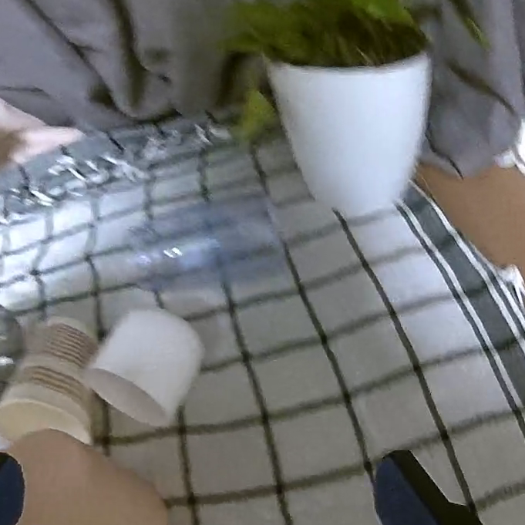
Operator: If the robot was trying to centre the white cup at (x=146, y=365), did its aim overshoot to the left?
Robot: no
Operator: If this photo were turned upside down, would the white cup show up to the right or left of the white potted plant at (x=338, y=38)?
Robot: right
